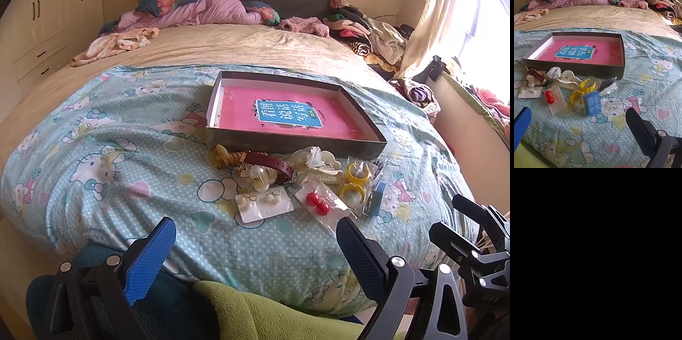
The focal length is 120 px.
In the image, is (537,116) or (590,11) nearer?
(537,116)

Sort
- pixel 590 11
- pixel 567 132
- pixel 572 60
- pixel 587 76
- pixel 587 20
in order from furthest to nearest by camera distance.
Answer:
pixel 590 11
pixel 587 20
pixel 572 60
pixel 587 76
pixel 567 132

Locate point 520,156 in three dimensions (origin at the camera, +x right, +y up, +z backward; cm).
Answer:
(-15.5, -16.0, -16.9)

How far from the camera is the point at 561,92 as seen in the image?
0.269 metres

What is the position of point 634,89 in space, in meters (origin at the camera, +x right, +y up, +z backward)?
(0.092, -0.014, -0.276)

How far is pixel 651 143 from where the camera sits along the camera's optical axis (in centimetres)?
6.7

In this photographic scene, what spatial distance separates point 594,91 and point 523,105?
0.578 feet

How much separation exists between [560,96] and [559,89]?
0.020 meters

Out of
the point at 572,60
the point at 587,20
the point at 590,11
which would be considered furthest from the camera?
the point at 590,11

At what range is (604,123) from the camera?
0.711ft

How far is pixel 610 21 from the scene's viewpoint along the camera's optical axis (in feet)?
2.318

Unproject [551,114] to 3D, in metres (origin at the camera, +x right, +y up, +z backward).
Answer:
(-0.096, -0.066, -0.227)

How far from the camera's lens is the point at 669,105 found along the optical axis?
235 millimetres

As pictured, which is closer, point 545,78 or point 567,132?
point 567,132

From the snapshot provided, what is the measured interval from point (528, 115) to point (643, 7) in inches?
64.06

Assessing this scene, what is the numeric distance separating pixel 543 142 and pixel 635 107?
0.210m

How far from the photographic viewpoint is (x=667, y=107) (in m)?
0.233

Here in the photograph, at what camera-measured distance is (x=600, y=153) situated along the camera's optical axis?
189 mm

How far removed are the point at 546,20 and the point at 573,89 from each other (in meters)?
0.807

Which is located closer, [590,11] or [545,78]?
[545,78]

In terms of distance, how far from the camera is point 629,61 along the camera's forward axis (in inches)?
13.77

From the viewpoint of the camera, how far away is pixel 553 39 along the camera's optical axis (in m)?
0.463

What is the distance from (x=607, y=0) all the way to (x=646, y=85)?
1534mm
